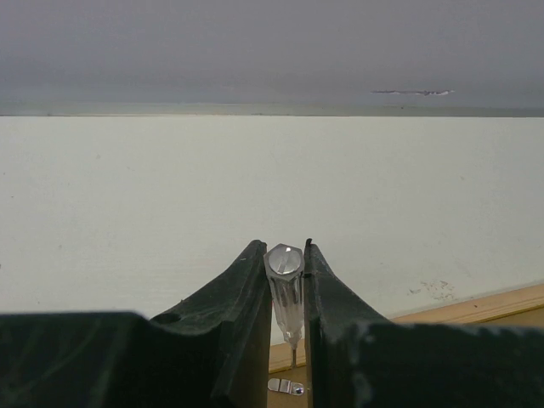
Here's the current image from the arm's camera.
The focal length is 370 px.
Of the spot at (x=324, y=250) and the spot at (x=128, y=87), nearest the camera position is the spot at (x=324, y=250).
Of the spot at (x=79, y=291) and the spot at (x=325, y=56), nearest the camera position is the spot at (x=79, y=291).
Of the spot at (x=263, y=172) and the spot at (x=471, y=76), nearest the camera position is the spot at (x=263, y=172).
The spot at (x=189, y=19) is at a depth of fourteen inches.
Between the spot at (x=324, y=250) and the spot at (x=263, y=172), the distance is four inches.
